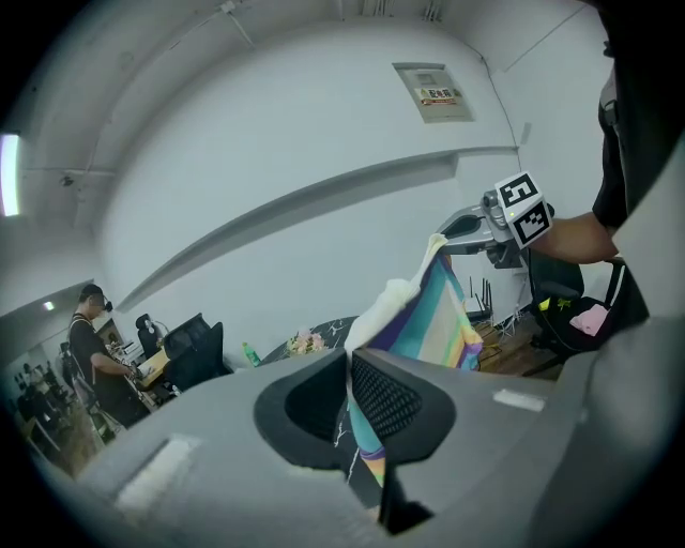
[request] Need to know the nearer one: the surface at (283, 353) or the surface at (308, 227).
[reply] the surface at (283, 353)
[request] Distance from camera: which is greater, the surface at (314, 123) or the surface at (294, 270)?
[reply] the surface at (294, 270)
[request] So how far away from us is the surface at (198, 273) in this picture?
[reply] 44.8 inches
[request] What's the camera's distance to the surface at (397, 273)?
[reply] 42.8 inches
